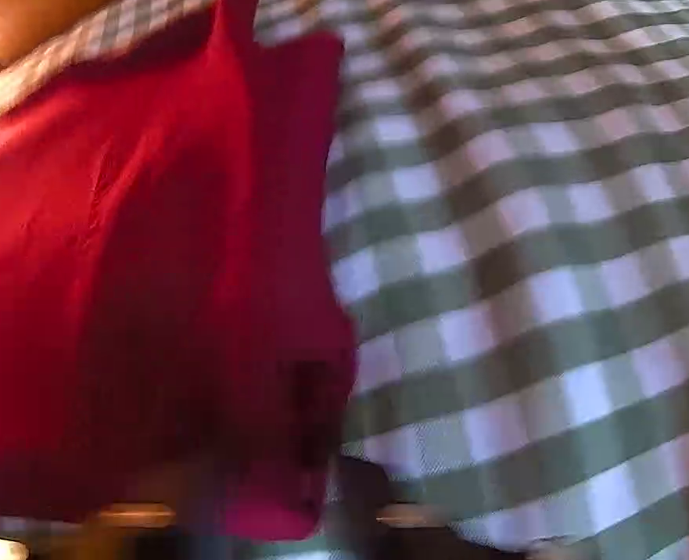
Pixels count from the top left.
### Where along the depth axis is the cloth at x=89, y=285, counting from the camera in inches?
4.9 in.

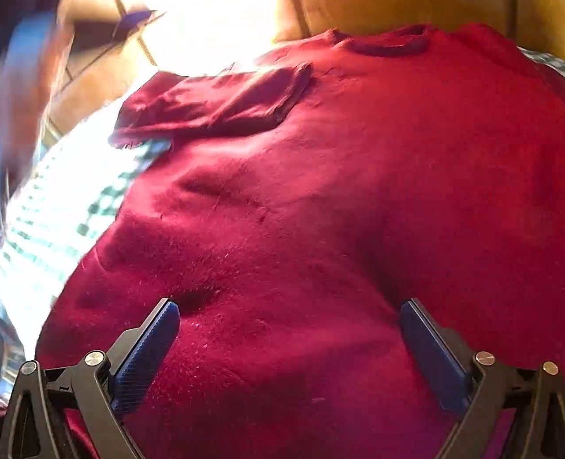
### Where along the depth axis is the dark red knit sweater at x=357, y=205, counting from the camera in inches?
5.6 in.

